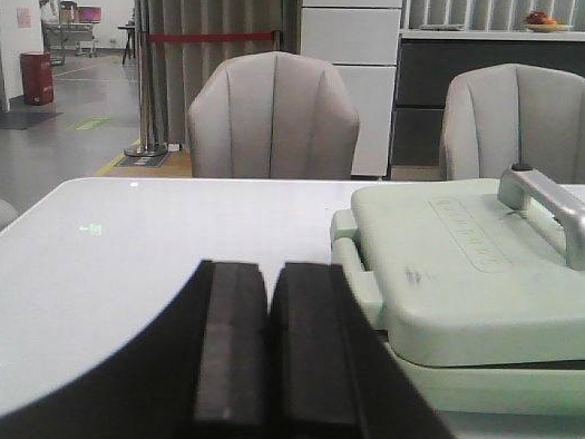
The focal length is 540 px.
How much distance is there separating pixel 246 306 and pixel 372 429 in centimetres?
3.4

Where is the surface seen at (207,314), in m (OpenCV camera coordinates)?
(-0.015, 0.016, 0.095)

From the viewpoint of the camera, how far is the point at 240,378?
8.1 centimetres

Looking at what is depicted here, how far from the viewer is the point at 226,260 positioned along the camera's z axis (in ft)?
2.12

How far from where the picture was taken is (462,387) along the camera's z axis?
1.198 ft

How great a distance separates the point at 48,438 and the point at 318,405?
0.108ft

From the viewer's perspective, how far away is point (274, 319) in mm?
99

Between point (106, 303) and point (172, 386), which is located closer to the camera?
point (172, 386)

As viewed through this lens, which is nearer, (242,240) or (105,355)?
(105,355)

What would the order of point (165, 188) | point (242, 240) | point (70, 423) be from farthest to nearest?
point (165, 188) > point (242, 240) > point (70, 423)

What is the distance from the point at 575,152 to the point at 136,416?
4.916 ft

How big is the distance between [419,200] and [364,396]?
1.534ft

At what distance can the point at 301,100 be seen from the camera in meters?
1.59

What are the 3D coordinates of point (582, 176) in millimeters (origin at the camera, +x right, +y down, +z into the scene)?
(705, -107, 1366)

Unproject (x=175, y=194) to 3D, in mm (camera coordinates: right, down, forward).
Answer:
(-187, -40, 866)

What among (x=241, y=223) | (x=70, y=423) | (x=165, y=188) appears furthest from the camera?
(x=165, y=188)

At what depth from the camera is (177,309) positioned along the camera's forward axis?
0.312 feet

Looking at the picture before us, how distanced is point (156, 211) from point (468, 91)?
89.8cm

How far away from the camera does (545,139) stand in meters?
1.39

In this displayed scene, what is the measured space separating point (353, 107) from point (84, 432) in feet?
4.95

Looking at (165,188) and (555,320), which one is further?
(165,188)

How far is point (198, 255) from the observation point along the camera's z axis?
25.78 inches

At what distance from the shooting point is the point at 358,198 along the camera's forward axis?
0.55 m
